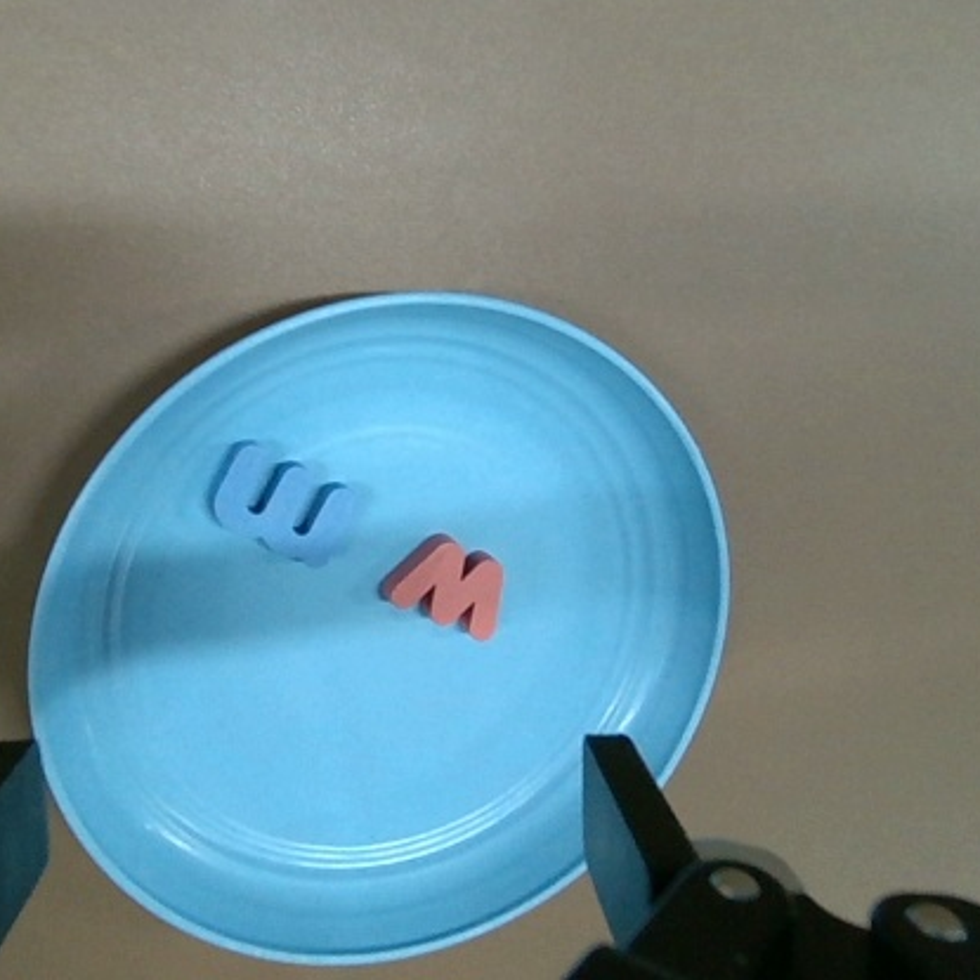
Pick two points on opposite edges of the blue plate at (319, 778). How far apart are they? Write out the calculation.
Actual size ≈ 19.4 cm
Edges: (132, 896), (620, 356)
Size in the image = √((620 - 132)² + (896 - 356)²) = 728 px
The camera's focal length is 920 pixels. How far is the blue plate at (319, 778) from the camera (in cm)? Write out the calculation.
Distance = focal length × actual size / size in the image = 920 × 19.4 / 728 = 24.5 cm
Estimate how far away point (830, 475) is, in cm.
30.2
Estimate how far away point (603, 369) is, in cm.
24.8
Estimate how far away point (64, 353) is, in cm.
23.2
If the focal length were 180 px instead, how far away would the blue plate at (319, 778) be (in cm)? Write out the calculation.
Distance = focal length × actual size / size in the image = 180 × 19.4 / 728 = 4.8 cm
